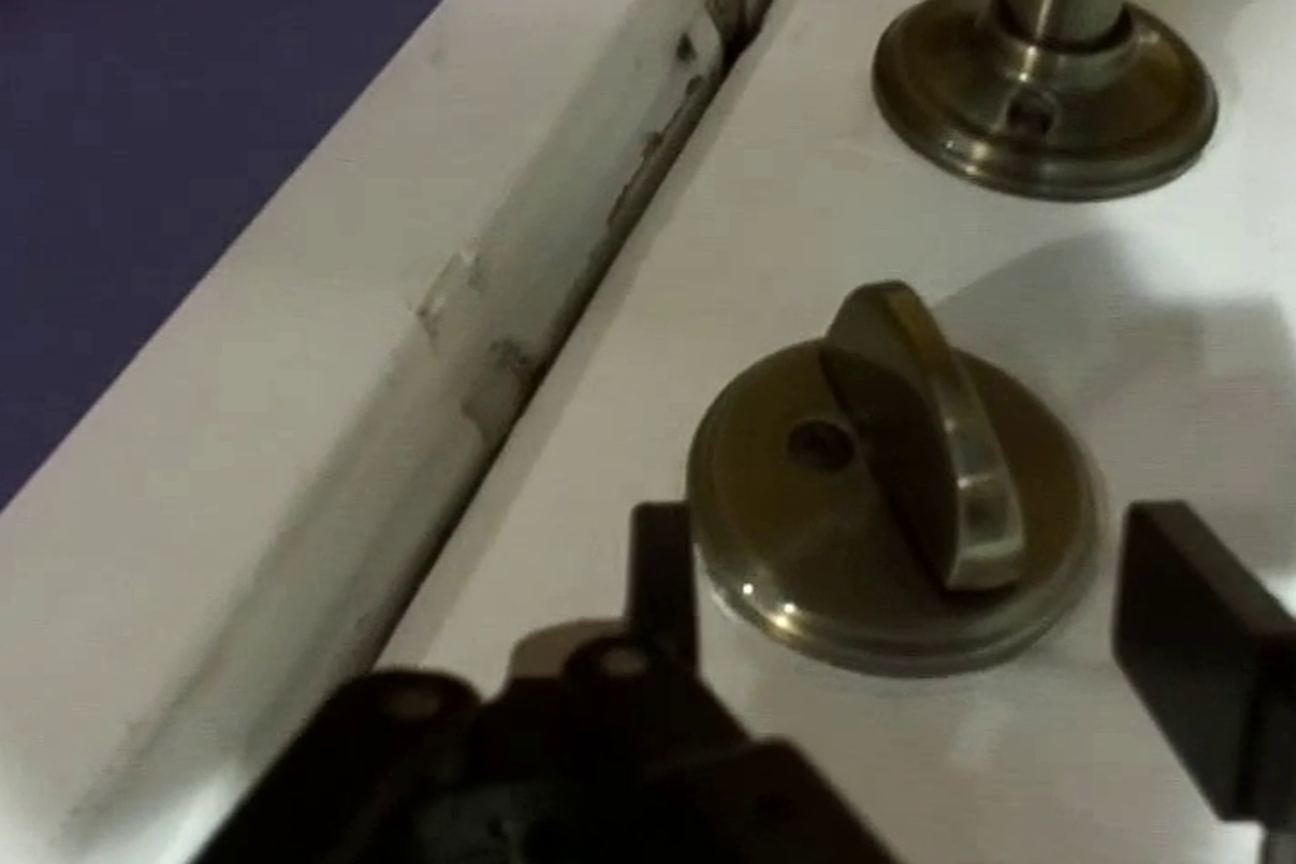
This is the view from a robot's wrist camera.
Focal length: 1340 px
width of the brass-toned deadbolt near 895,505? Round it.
6 cm.
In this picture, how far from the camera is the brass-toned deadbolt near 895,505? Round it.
20 cm.
